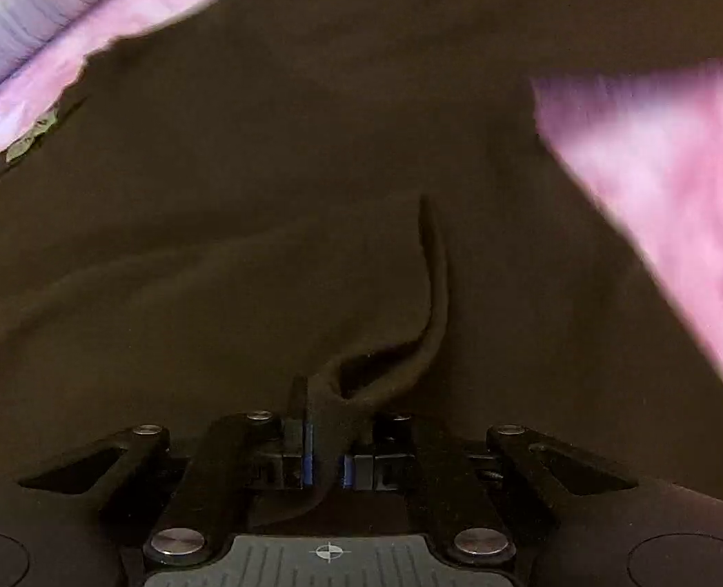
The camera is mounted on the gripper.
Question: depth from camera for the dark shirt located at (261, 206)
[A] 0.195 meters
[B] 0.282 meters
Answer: [A]

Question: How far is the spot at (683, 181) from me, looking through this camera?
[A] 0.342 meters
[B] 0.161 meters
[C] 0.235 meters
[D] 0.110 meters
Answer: [B]

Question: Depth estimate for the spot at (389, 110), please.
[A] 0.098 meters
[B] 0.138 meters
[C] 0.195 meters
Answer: [C]

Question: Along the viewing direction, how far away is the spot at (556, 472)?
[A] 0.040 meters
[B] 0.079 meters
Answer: [B]

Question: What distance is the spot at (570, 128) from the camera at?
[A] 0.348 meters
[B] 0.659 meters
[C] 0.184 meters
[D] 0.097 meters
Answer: [C]

